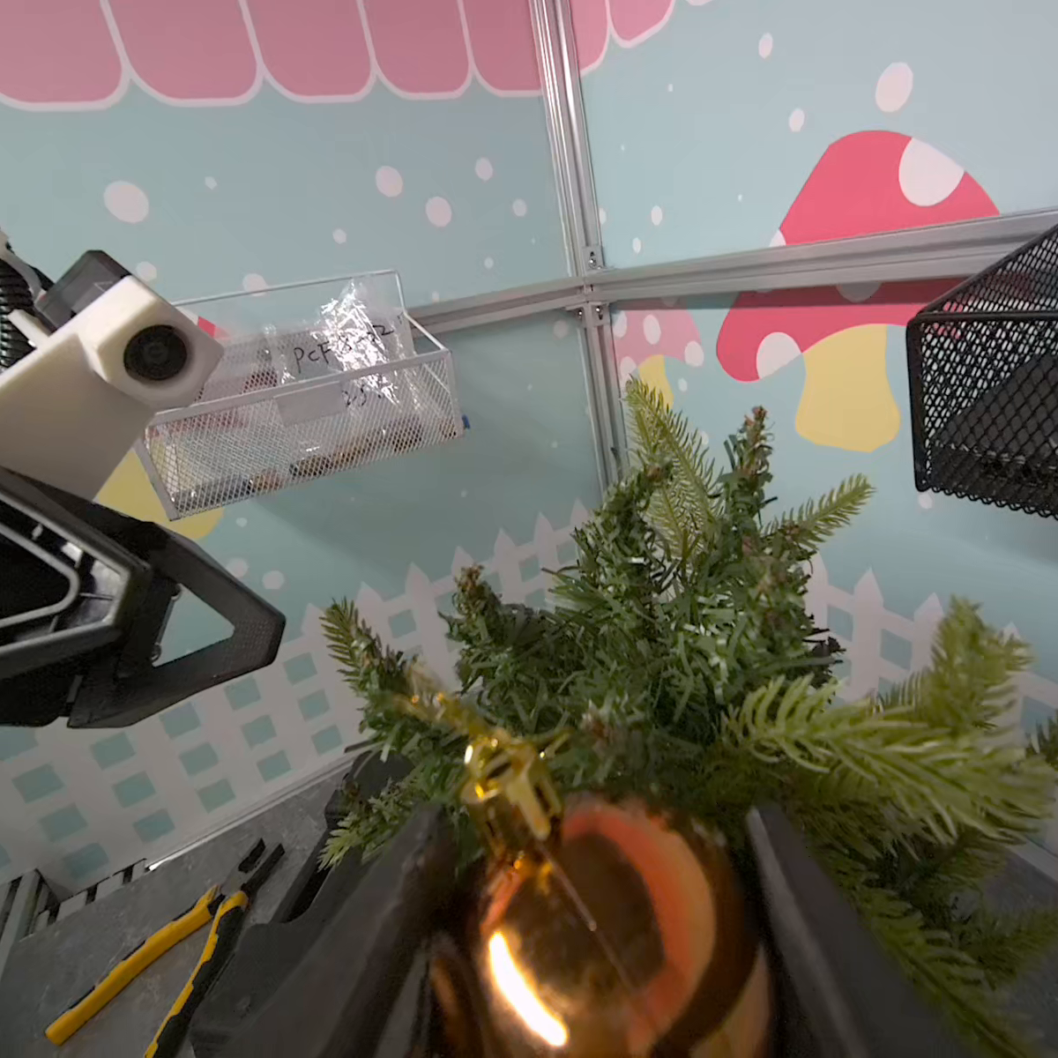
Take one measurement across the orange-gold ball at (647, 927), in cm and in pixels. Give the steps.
Actual size ≈ 3.4 cm
Endpoints: (467, 927), (751, 927)
Apparent size = 751 - 467 = 284 px
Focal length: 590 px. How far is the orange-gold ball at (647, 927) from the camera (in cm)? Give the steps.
Depth = focal length · actual size / apparent size = 590 · 3.4 / 284 = 7.1 cm
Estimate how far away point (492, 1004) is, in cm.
6.6
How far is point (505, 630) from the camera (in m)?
0.17
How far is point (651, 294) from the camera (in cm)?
64.4
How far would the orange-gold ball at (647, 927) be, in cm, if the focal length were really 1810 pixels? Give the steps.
Depth = focal length · actual size / apparent size = 1810 · 3.4 / 284 = 21.7 cm
